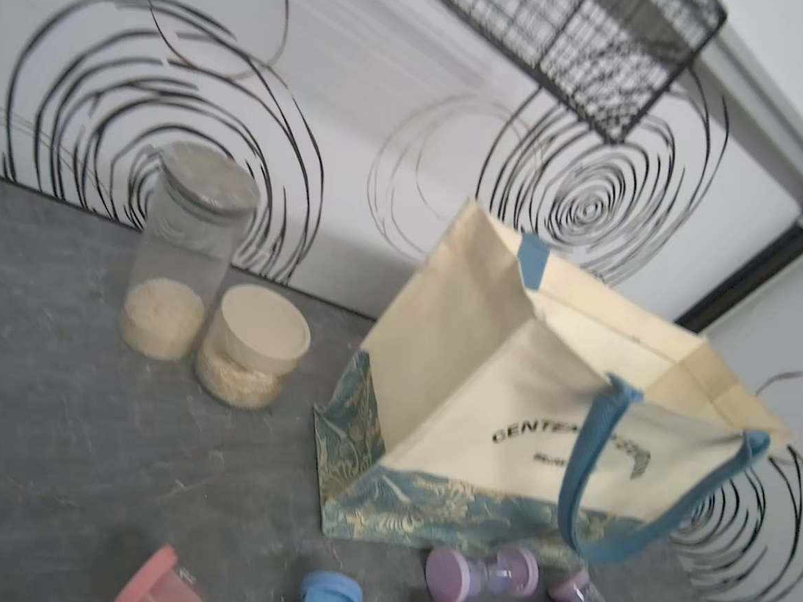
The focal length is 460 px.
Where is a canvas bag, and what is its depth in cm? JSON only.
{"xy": [535, 416], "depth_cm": 30.4}
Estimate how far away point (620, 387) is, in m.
0.263
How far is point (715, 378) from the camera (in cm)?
44.6
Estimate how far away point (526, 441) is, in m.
0.333
